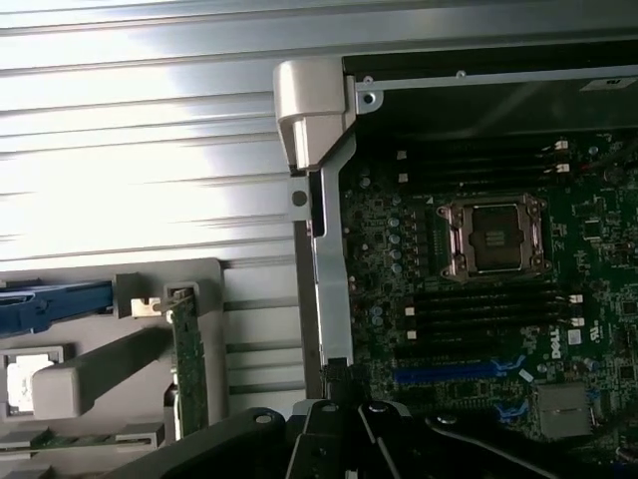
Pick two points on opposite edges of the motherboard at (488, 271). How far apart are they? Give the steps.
True size ≈ 24.8 cm
Edge pixels: (488, 140), (488, 413)
Apparent size = 413 − 140 = 273 px
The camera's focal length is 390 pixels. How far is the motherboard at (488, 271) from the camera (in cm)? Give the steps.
Depth = focal length × true size / apparent size = 390 × 24.8 / 273 = 35.4 cm
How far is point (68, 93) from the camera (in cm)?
37.4
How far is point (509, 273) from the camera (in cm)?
35.2
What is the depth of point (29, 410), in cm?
34.8
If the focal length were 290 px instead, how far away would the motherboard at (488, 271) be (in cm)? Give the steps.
Depth = focal length × true size / apparent size = 290 × 24.8 / 273 = 26.3 cm
